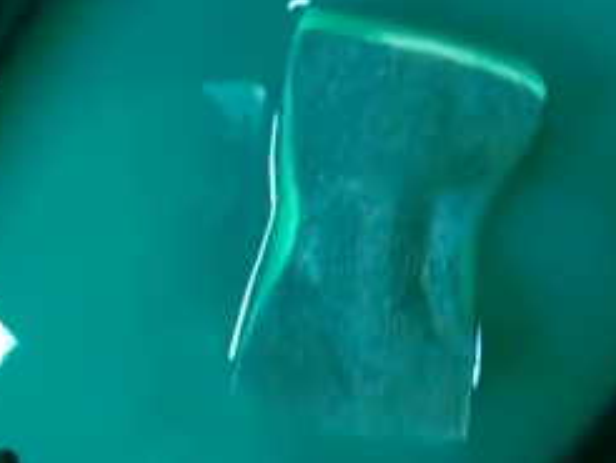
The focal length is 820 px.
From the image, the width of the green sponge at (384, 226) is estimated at 4.6 cm.
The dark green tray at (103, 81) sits 18.7 cm from the camera.
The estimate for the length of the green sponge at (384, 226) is 9.0 cm.
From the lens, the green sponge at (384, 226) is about 17.6 cm away.
